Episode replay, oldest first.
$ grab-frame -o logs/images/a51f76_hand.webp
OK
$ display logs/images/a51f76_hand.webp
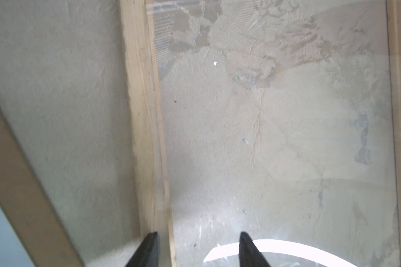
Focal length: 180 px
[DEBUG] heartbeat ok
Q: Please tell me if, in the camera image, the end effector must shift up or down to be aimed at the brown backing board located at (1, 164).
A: up
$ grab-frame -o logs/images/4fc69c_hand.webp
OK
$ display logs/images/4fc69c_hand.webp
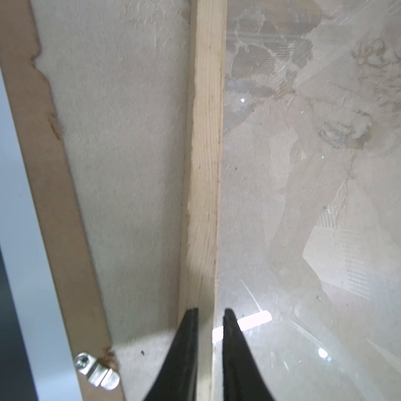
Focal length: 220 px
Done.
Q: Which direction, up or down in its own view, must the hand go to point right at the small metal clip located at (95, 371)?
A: down
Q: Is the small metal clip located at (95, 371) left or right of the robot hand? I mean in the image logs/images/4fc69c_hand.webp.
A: left
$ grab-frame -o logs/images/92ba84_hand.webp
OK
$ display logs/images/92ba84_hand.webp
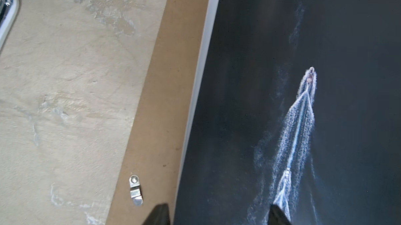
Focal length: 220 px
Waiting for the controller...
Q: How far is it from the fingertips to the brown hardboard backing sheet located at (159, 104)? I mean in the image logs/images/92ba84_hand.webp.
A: about 115 mm
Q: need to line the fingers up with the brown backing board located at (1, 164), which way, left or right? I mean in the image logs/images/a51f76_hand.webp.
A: left
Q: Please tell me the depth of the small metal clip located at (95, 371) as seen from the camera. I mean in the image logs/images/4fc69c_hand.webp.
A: about 107 mm
